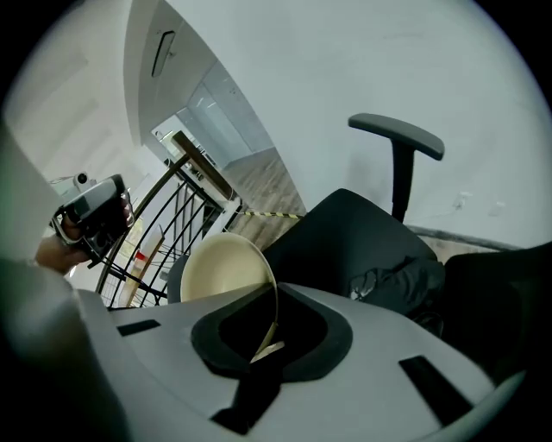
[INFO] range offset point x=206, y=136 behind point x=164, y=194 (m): 1.19
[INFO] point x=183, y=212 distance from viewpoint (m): 2.55
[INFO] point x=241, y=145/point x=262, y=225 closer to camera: point x=262, y=225
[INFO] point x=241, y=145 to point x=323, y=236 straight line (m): 3.77
